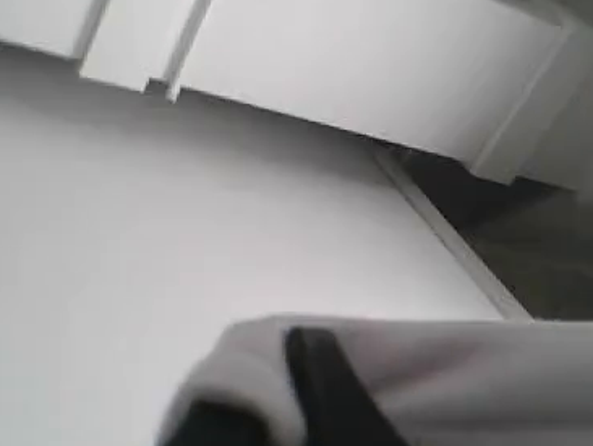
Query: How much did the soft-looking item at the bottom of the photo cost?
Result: I can't tell its cost from a photo.
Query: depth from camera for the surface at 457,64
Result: 1.91 m
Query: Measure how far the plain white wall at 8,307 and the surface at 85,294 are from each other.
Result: 0.12 m
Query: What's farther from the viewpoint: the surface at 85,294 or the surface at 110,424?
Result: the surface at 85,294
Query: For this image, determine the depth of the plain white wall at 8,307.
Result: 1.06 m
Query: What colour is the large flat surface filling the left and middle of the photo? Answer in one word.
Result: White
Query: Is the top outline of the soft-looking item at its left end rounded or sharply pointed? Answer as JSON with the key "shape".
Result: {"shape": "rounded"}
